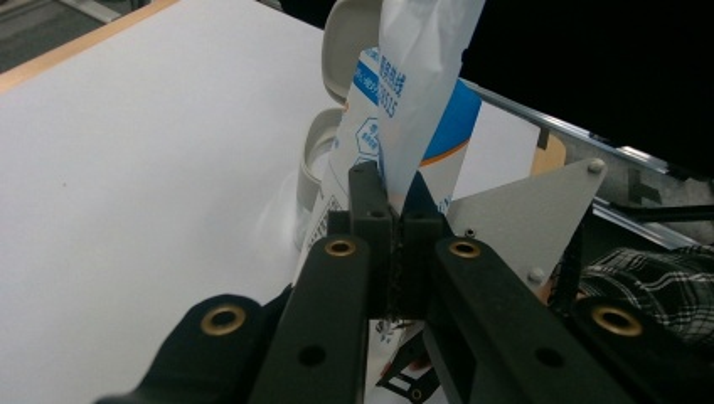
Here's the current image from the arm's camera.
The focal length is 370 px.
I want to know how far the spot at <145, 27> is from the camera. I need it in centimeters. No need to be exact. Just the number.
45
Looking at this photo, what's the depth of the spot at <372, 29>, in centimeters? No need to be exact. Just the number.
23
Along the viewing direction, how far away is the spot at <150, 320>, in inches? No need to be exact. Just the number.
10
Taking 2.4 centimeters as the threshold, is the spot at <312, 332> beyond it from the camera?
Yes.
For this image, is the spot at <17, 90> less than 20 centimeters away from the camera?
No.
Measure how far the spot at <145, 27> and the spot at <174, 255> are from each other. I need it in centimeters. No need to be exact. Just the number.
32
